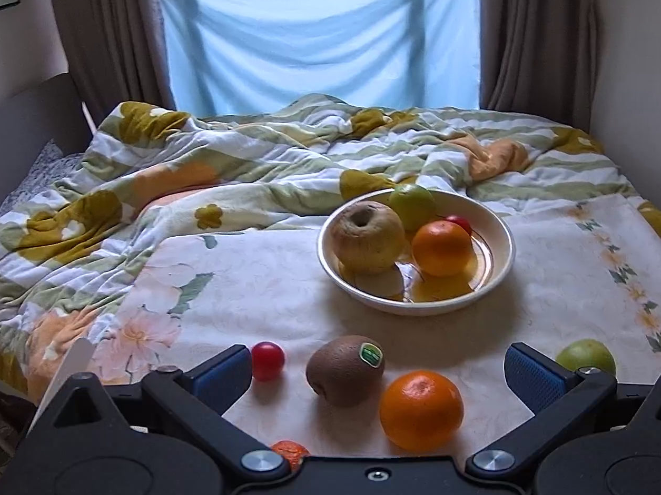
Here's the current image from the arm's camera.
From the camera's view, would pushing the large orange seen at <421, 409> on its left side make it slide toward the cherry tomato seen at <268, 361>?
no

For someone behind the camera facing the same way, is the cream bowl seen at <502, 259> on their right-hand side?
yes

Turn the picture upside down. Is the cherry tomato seen at <268, 361> now to the right or left of the large orange seen at <421, 409>?
right

Which half of the photo, left or right, would you crop off to get rid of the part of the cream bowl seen at <502, 259>?
right

Would it be correct to say the kiwi sits farther from the lens than the green apple seen at <413, 205>?
no

